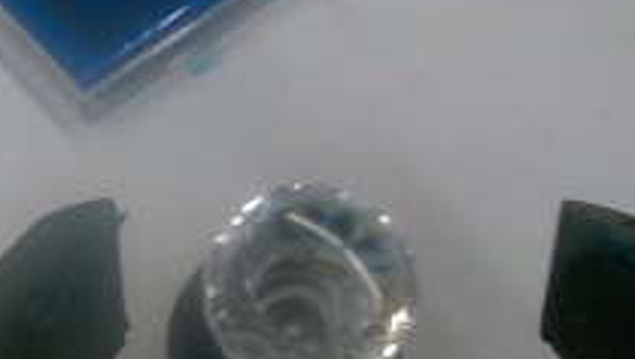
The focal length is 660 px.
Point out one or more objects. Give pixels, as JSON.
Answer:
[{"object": "faceted clear glassy knob", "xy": [311, 287]}]

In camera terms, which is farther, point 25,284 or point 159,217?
point 159,217

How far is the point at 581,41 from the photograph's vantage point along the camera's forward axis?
231 millimetres

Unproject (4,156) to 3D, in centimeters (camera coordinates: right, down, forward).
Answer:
(-8.7, -0.6, 17.9)

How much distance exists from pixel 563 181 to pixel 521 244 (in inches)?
1.07

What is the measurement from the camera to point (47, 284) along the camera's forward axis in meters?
0.07

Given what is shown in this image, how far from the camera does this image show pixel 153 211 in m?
0.18

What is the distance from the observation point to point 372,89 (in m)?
0.21

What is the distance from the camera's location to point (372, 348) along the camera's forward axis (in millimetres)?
107

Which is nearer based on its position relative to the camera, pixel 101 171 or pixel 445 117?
pixel 101 171

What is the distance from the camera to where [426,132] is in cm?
20.4

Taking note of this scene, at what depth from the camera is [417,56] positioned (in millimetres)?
217

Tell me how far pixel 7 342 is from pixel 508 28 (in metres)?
0.20

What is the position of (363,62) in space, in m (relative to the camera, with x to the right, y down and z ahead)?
(0.014, -0.037, 0.212)

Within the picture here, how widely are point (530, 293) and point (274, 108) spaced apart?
0.09 metres

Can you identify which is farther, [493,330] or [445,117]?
[445,117]

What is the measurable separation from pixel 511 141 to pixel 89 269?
0.15 metres

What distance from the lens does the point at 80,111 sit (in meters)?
0.19
